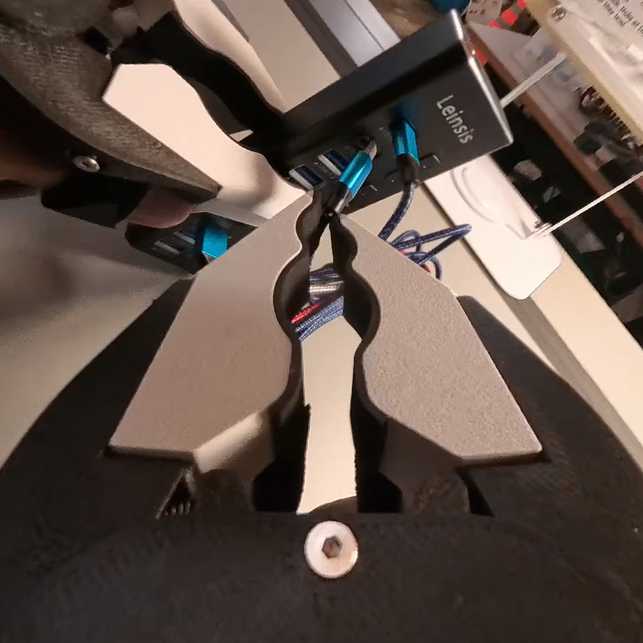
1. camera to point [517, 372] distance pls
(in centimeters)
8.1cm
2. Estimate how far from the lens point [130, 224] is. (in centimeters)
19.8cm
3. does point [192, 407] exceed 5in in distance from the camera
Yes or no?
no
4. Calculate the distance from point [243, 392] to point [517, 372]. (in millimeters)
49mm
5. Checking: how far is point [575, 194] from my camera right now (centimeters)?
145.7cm
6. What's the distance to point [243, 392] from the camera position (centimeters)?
7.7cm
